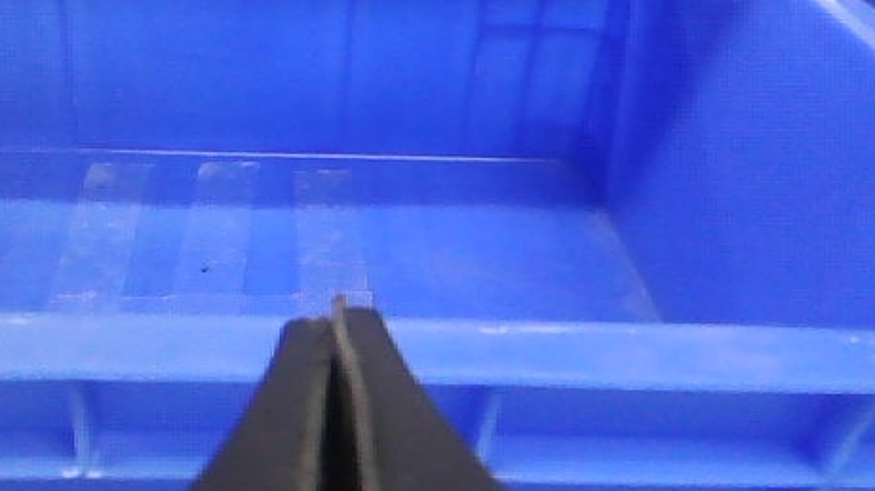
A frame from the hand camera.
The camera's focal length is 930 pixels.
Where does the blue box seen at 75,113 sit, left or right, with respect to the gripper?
Left for the blue box seen at 75,113.
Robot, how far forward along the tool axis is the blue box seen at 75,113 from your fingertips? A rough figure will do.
Approx. 35 cm.
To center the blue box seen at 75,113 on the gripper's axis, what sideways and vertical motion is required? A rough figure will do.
It's 13 cm to the left and 9 cm down in the gripper's frame.
